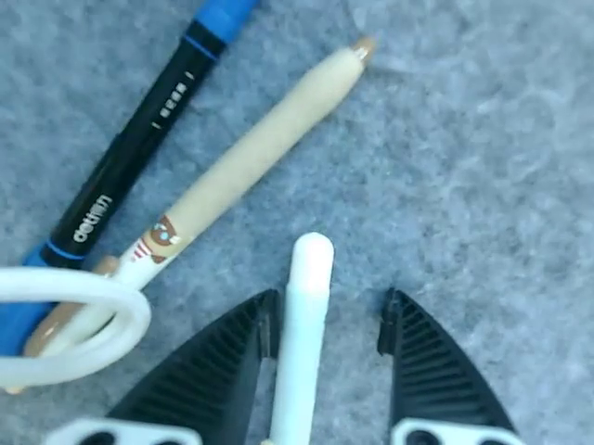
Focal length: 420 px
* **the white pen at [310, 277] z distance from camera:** 11.3 cm
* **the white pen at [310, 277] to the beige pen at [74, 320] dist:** 6.8 cm
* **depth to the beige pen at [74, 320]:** 11.8 cm
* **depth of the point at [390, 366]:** 12.4 cm
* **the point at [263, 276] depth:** 12.1 cm
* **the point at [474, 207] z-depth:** 11.4 cm
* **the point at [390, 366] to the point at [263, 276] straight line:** 4.6 cm
